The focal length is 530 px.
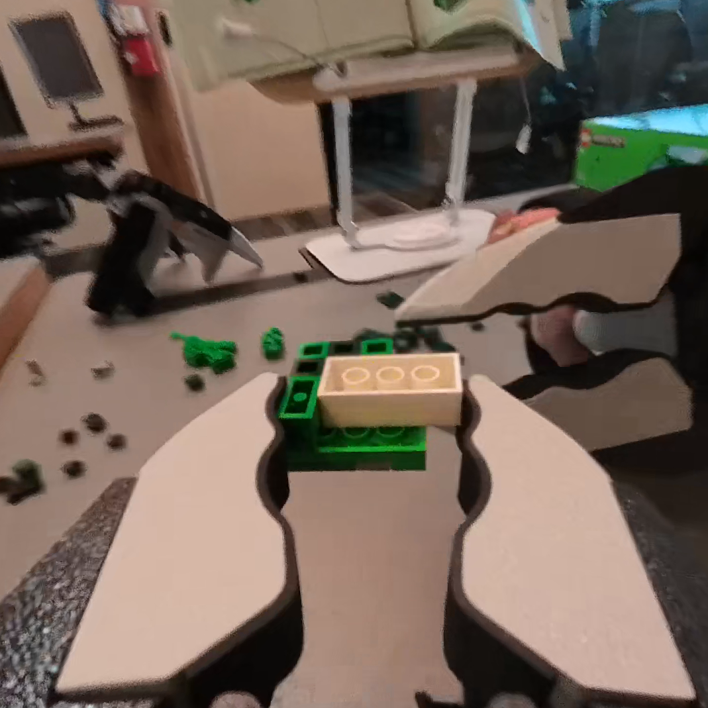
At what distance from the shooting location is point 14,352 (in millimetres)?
450

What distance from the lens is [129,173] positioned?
48.3 centimetres

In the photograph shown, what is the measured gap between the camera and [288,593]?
0.07 meters

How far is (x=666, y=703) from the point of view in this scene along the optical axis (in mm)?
55

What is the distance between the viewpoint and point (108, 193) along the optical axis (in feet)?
1.56

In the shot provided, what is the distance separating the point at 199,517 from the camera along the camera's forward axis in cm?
8.3

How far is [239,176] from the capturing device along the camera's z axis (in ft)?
12.66

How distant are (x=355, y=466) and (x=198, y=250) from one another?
1.498 ft

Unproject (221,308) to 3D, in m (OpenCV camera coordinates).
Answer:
(-0.118, -0.035, 0.486)

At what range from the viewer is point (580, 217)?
0.538ft

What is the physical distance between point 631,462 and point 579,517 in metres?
0.10

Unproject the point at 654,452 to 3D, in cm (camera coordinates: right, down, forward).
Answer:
(9.8, 3.3, 16.9)

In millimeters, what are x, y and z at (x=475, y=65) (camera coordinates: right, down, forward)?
(112, -261, 529)

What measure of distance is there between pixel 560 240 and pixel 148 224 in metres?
0.42

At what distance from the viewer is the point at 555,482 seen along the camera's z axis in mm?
89
